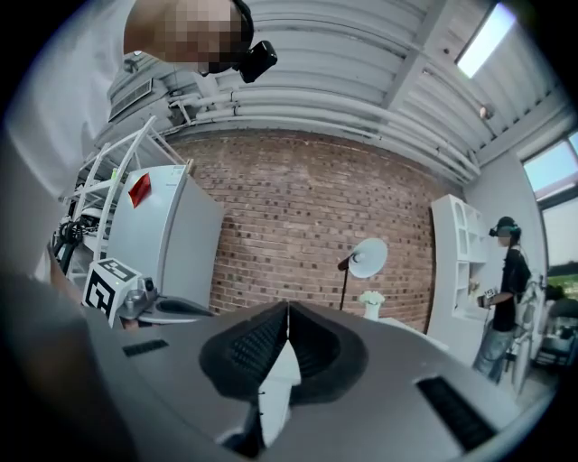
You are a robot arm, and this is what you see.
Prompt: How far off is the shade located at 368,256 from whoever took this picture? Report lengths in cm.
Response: 45.9 centimeters.

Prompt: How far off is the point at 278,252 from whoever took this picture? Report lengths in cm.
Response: 103.4 centimeters.

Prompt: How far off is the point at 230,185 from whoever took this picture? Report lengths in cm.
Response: 113.9 centimeters.

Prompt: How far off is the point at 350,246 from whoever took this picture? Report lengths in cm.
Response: 105.1 centimeters.

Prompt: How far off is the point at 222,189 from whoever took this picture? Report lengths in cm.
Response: 113.2 centimeters.

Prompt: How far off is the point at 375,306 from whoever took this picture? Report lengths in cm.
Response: 58.8 centimeters.

